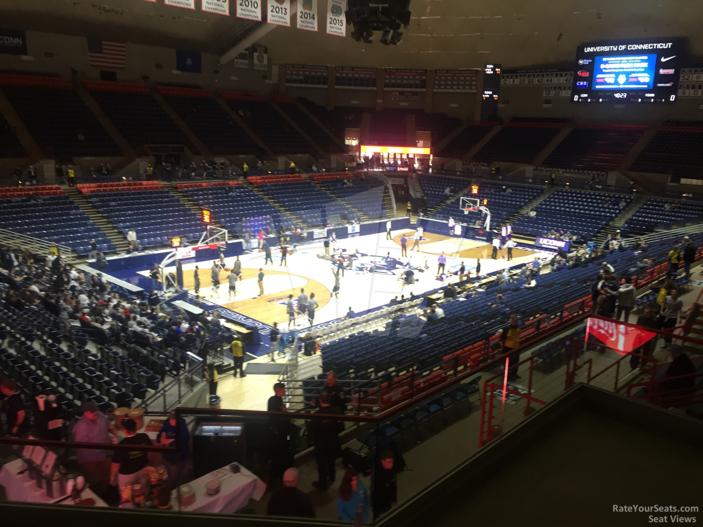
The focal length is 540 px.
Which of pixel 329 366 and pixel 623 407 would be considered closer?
pixel 623 407

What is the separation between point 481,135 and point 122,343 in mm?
37640

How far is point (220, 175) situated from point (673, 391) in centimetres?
3120

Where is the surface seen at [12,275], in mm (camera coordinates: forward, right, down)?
(16156, -10188, 363)

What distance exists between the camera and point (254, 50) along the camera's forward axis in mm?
41469

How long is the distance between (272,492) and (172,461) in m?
0.89

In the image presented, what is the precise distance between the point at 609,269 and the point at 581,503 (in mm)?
11248

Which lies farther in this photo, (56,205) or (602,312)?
(56,205)

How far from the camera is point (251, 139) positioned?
38.9m

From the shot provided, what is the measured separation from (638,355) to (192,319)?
12464 mm

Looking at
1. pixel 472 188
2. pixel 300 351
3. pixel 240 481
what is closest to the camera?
pixel 240 481

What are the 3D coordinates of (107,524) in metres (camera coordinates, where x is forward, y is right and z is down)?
(4.15, -1.88, 2.01)

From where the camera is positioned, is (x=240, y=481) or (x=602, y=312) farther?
(x=602, y=312)

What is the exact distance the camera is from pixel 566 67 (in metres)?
40.0

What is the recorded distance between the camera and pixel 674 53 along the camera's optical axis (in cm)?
3062

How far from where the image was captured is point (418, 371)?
10352 millimetres

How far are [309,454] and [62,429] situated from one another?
4.38m

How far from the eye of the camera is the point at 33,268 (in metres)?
18.0

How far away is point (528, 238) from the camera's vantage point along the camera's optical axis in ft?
108

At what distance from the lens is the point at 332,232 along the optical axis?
31281 millimetres

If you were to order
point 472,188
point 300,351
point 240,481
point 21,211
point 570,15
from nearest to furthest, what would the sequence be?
point 240,481 → point 300,351 → point 21,211 → point 570,15 → point 472,188

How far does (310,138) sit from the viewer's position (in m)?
42.8

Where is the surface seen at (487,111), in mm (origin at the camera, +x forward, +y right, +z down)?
(45000, 11420, -12745)
